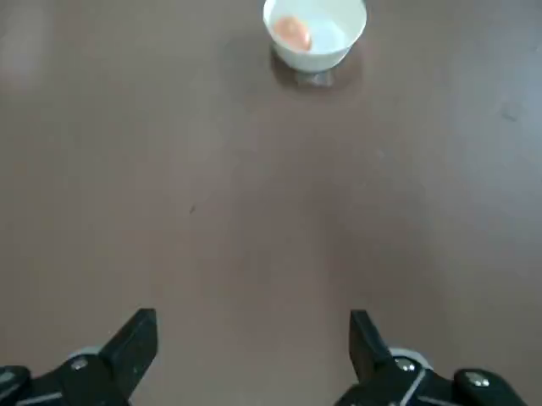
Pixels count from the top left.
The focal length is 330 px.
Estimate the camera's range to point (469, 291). approx. 34.4 cm
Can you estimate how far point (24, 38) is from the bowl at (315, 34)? approx. 36.1 cm
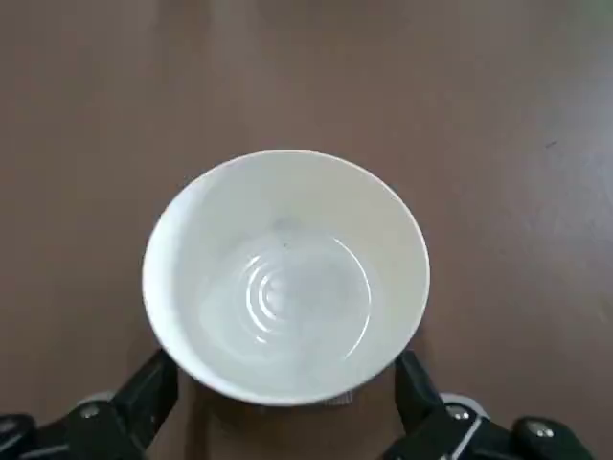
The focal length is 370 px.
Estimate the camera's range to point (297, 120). approx. 25.6 cm
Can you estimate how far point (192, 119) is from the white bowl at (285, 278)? approx. 14.5 cm
